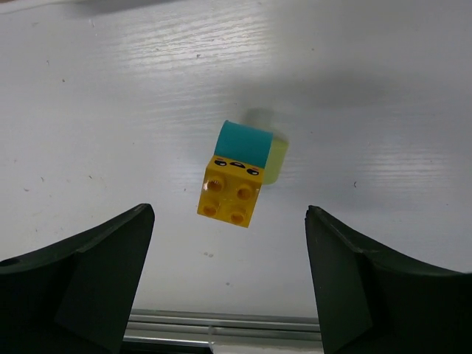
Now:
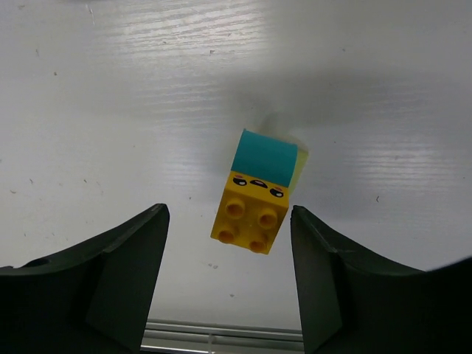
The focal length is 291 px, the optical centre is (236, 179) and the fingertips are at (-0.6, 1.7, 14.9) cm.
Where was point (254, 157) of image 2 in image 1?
[234, 143]
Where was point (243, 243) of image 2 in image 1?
[225, 217]
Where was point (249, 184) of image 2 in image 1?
[229, 165]
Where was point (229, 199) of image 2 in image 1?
[211, 177]
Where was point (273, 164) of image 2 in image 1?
[251, 148]
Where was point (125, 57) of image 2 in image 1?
[123, 64]
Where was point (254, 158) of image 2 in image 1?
[233, 144]
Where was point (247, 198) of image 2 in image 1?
[226, 175]
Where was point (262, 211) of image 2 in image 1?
[239, 186]
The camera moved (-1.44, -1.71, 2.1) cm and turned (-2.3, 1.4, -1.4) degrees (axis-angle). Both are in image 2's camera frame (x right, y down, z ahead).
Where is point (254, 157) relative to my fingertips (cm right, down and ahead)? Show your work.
Match in image 1: (234, 143)
Lens distortion: small
Without the rotation = (234, 143) rotated by (2.3, -1.4, 1.4) degrees = (228, 131)
Disparity in x = 228 − 254 = -26 px
Pixels from centre = 228 − 236 = -8 px
Depth = (focal length × move right − pixels from centre × move ahead) ÷ disparity = (291 × (-1.44) − (-8) × 2.1) ÷ (-26) = (-419.04 − (-16.8)) ÷ (-26) = -402.24 ÷ (-26) = 15.5 cm
Right of the camera = (x − centre x) × depth ÷ focal length = (254 − 236) × 15.5 ÷ 291 = 1.0 cm
Down from the camera = (y − centre y) × depth ÷ focal length = (157 − 179) × 15.5 ÷ 291 = -1.2 cm
Offset = (right, down, depth) − fingertips = (1.0, -1.2, 15.5) − (-0.6, 1.7, 14.9) = (1.6, -2.9, 0.6) cm
Between the fingers? no
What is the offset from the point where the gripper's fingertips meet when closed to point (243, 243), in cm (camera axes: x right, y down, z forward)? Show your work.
Match in image 1: (225, 217)
Lens distortion: small
Without the rotation = (225, 217) rotated by (2.3, -1.4, 1.4) degrees = (217, 205)
Disparity in y = 205 − 243 = -38 px
Pixels from centre = 205 − 179 = 26 px
Depth = (focal length × move down − pixels from centre × move ahead) ÷ disparity = (291 × (-1.71) − 26 × 2.1) ÷ (-38) = (-497.61 − 54.6) ÷ (-38) = -552.21 ÷ (-38) = 14.5 cm
Right of the camera = (x − centre x) × depth ÷ focal length = (243 − 236) × 14.5 ÷ 291 = 0.3 cm
Down from the camera = (y − centre y) × depth ÷ focal length = (243 − 179) × 14.5 ÷ 291 = 3.2 cm
Offset = (right, down, depth) − fingertips = (0.3, 3.2, 14.5) − (-0.6, 1.7, 14.9) = (0.9, 1.5, -0.4) cm
Between the fingers? yes
